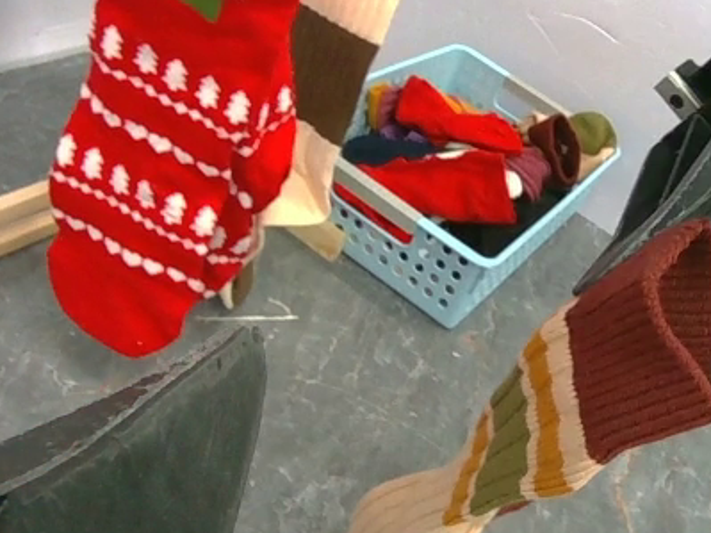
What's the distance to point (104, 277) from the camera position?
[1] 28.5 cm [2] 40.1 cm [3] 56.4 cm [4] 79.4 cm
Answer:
2
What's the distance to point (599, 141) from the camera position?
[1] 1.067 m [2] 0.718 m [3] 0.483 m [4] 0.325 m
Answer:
2
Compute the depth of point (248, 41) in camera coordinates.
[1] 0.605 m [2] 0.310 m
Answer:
2
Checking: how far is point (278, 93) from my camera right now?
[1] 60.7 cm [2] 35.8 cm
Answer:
2
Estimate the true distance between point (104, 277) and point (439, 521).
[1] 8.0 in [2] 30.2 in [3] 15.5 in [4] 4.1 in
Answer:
1
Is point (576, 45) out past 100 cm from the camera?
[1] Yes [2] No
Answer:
2
